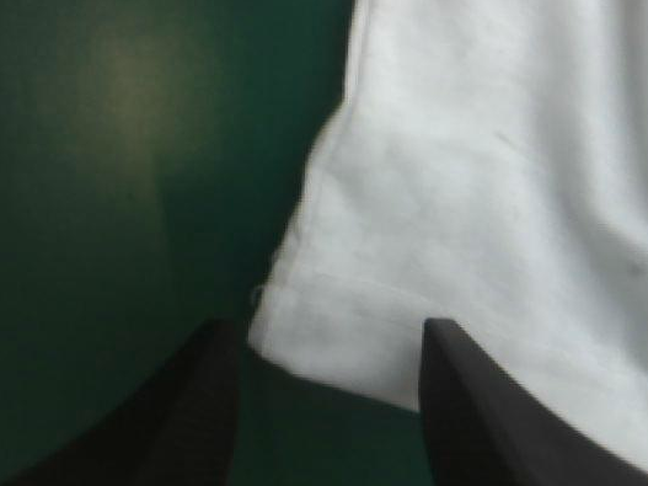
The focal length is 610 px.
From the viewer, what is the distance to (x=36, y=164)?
132 millimetres

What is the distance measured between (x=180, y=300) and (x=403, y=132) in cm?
6.5

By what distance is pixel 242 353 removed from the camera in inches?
5.76

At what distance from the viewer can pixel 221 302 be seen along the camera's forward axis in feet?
0.465

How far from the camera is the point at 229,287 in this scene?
0.140m

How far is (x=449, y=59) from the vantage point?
116 mm

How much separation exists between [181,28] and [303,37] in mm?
24

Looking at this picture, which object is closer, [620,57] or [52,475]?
[52,475]

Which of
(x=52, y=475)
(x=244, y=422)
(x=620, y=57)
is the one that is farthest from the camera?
(x=244, y=422)

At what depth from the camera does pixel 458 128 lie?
12.0cm

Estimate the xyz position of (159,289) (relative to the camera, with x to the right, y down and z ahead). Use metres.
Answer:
(-0.038, 0.011, 0.142)

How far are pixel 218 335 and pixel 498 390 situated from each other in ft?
0.156

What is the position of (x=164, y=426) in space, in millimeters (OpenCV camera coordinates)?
(-21, 24, 81)

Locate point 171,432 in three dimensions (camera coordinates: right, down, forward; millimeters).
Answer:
(-19, 24, 80)

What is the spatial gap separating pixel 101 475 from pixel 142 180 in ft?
0.245

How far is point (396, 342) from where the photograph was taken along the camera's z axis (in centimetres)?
13.8

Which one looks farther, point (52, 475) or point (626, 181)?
point (626, 181)

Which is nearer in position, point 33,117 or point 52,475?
point 52,475

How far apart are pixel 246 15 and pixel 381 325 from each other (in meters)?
0.072

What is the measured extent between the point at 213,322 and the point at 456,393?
46 millimetres

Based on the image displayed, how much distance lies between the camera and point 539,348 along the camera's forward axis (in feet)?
0.448

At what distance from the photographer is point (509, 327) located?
135 mm

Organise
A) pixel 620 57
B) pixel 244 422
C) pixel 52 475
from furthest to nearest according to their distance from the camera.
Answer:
pixel 244 422 → pixel 620 57 → pixel 52 475
